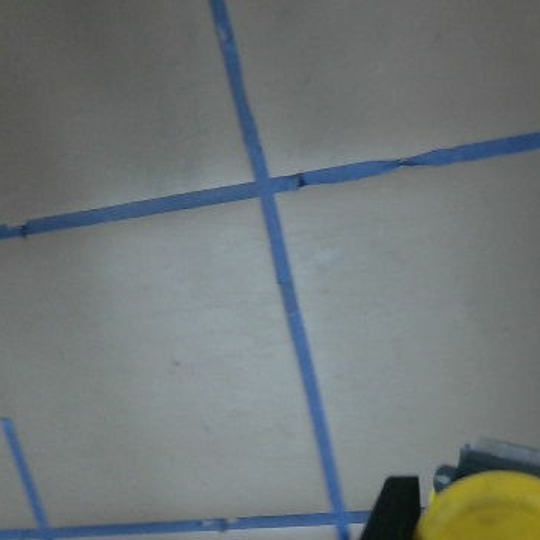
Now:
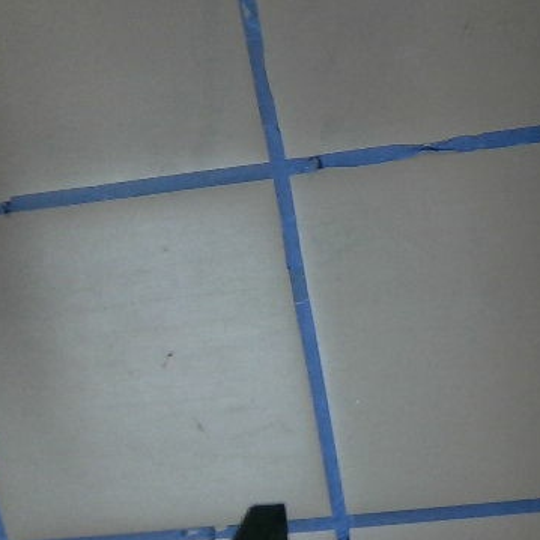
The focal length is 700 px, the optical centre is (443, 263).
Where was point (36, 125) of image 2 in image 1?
[41, 151]
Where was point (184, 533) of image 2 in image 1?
[199, 523]
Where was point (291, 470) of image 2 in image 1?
[294, 470]
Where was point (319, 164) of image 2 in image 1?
[301, 182]
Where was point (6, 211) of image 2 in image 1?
[23, 233]
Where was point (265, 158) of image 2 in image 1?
[250, 178]
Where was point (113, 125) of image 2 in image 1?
[109, 149]
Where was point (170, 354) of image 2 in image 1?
[177, 362]
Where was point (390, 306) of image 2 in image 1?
[377, 317]
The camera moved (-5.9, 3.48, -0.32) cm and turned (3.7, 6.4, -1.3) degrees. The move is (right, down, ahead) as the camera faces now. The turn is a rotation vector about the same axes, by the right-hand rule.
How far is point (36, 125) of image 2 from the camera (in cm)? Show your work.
In image 1: (41, 151)
Lens distortion: small
Corrected for the turn = (41, 151) rotated by (-3.7, -6.4, 1.3) degrees = (-64, 180)
Disparity in x = -64 - 36 = -100 px
Pixels from centre = -64 - 443 = -507 px
Depth = (focal length × move right - pixels from centre × move ahead) / disparity = (700 × (-5.9) - (-507) × (-0.32)) / (-100) = (-4130 - 162.24) / (-100) = -4292.24 / (-100) = 42.9 cm
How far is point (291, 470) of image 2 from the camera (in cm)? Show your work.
In image 1: (294, 470)
Lens distortion: small
Corrected for the turn = (294, 470) rotated by (-3.7, -6.4, 1.3) degrees = (200, 523)
Disparity in x = 200 - 291 = -91 px
Pixels from centre = 200 - 443 = -243 px
Depth = (focal length × move right - pixels from centre × move ahead) / disparity = (700 × (-5.9) - (-243) × (-0.32)) / (-91) = (-4130 - 77.76) / (-91) = -4207.76 / (-91) = 46.2 cm
